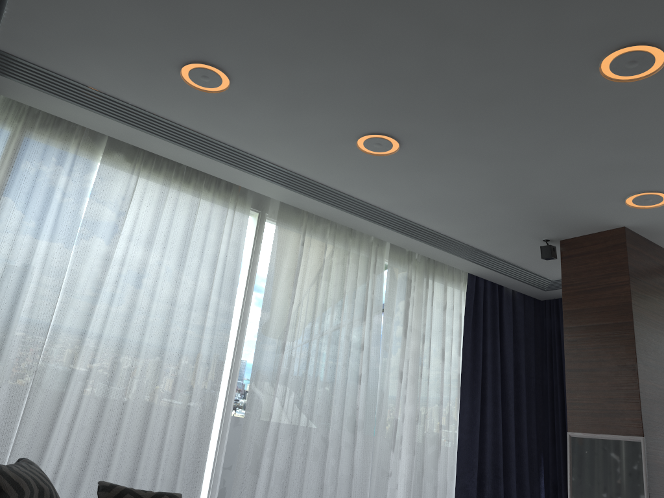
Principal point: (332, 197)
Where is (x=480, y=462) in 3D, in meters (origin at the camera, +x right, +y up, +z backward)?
(1.26, -2.26, -4.89)

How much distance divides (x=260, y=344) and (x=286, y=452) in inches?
28.6

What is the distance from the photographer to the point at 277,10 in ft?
7.74

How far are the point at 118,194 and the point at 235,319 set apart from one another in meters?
1.17

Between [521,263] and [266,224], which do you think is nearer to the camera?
[266,224]

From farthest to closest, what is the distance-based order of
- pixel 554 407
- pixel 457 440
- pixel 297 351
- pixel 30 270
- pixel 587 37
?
1. pixel 554 407
2. pixel 457 440
3. pixel 297 351
4. pixel 30 270
5. pixel 587 37

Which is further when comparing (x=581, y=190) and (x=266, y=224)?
(x=266, y=224)

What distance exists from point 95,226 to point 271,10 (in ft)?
6.27

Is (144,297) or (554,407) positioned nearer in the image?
(144,297)

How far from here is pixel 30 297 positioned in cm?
321

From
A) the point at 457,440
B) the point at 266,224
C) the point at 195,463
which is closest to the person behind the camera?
the point at 195,463

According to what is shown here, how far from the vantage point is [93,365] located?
3.30 m

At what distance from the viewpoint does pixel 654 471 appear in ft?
11.1

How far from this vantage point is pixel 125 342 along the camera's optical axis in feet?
11.2

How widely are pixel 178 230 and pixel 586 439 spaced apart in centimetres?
298

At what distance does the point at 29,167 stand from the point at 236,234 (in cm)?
138

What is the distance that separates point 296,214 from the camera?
4.40 metres

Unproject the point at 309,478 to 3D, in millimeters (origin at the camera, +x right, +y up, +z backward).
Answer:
(-153, -1926, -3925)

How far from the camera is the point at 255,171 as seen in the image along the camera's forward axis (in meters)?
3.82

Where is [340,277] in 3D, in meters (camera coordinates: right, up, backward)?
(0.07, -0.62, -4.46)

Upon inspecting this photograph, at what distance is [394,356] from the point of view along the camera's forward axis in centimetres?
461

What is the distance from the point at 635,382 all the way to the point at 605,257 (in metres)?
0.85

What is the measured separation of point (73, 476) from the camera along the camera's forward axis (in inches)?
122
